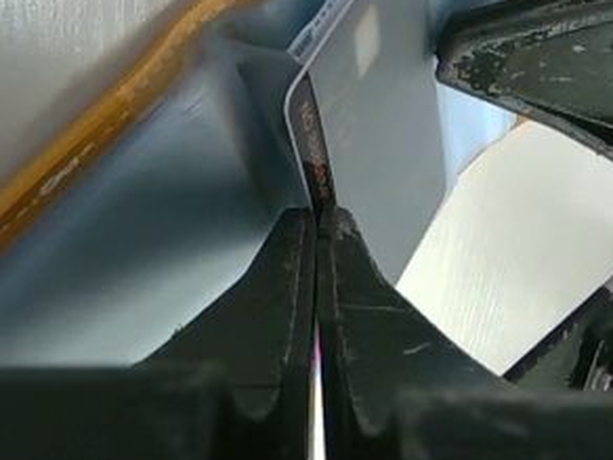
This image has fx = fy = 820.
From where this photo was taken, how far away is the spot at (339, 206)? About 0.149 m.
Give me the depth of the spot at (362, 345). About 0.086 m.
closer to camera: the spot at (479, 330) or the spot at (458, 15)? The spot at (458, 15).
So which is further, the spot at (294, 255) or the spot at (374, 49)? The spot at (374, 49).
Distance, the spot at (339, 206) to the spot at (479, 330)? About 0.165 m.
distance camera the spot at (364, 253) About 0.120 m.
